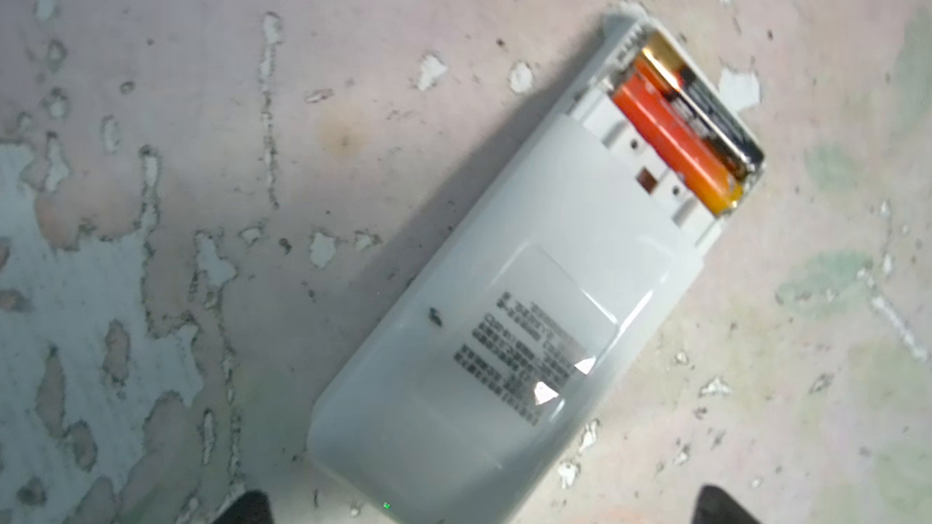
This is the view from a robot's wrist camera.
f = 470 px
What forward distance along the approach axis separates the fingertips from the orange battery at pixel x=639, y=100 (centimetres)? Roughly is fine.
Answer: Looks like 5 centimetres.
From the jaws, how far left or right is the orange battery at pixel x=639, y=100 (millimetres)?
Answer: Something like 41 millimetres right.
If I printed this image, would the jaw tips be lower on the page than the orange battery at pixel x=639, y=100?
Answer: Yes.
